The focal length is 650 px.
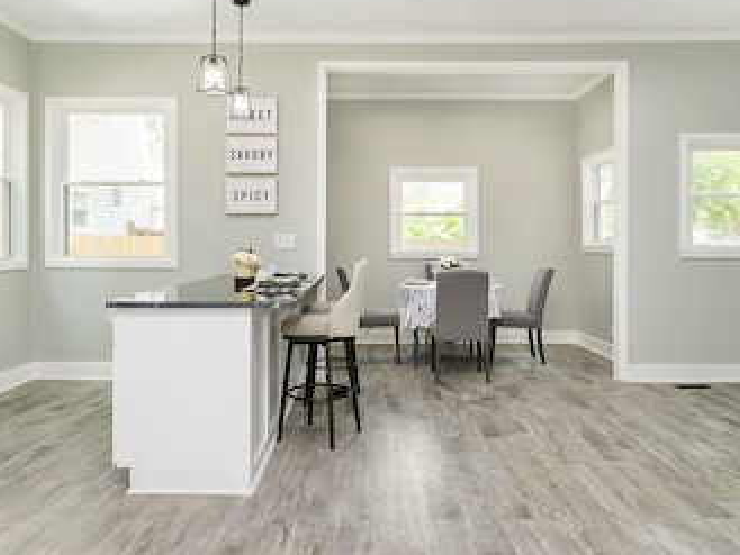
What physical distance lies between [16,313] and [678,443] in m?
4.80

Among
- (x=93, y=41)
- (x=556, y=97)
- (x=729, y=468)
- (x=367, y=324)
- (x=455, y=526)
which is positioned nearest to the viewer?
(x=455, y=526)

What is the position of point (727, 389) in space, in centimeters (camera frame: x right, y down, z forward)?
(280, 86, 524)

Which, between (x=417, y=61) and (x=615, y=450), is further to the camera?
(x=417, y=61)

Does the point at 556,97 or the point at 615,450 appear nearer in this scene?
the point at 615,450

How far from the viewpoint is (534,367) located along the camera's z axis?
246 inches

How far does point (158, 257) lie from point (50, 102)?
157cm

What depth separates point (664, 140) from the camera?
539 centimetres

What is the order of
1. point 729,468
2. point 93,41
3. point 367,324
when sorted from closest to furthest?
point 729,468 → point 93,41 → point 367,324

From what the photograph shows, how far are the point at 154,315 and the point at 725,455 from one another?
10.3 ft

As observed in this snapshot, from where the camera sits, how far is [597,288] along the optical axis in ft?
22.9

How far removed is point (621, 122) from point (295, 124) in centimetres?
273

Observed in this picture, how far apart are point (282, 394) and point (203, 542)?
1604 millimetres

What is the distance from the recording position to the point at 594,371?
600 cm

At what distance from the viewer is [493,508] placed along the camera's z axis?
2.95 metres

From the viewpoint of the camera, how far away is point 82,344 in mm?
5329

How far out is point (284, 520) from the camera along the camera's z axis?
2.81 metres

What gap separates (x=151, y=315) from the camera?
9.87ft

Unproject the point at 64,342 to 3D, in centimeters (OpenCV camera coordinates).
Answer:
(-254, 53, 533)

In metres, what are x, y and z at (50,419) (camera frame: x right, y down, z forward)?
(-2.10, 0.92, 4.25)

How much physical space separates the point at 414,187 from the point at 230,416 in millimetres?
4985

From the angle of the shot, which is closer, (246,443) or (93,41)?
(246,443)

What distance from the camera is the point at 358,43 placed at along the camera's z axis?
17.2 feet
